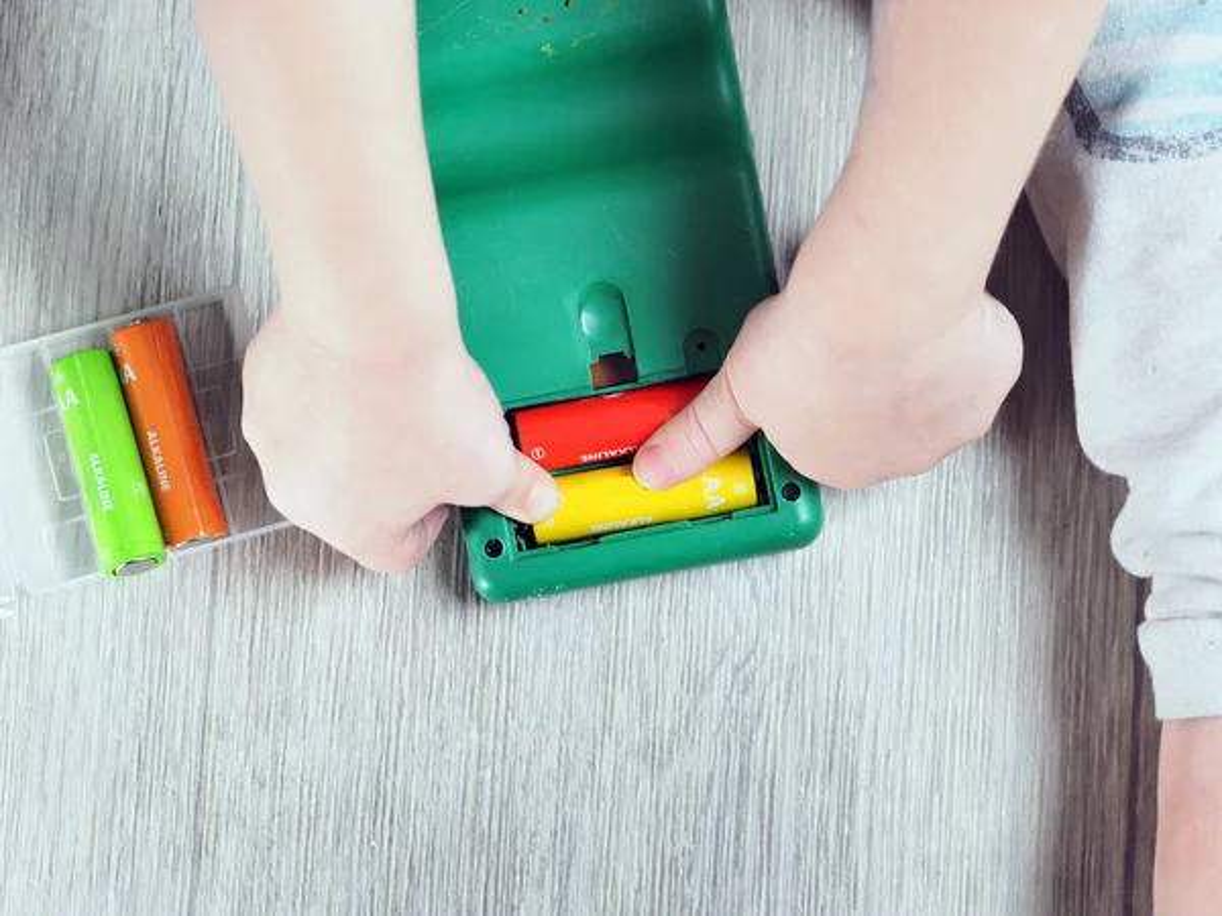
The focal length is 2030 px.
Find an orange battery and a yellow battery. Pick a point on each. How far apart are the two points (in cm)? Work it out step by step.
Orange battery: at (168, 432), depth ≈ 45.0 cm
Yellow battery: at (644, 505), depth ≈ 44.0 cm
Gap across the image ≈ 10.7 cm
Depth gap = 45.0 - 44.0 = 1.0 cm
Straight-line distance = sqrt(gap across the image^2 + depth gap^2) = sqrt(10.7^2 + 1.0^2) = 10.7 cm
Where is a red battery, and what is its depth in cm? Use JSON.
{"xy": [599, 424], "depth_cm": 44.2}
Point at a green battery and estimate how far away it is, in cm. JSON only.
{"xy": [108, 465], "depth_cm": 44.6}
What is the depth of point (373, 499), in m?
0.42
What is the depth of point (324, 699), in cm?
46.2
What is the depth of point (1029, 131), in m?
0.38
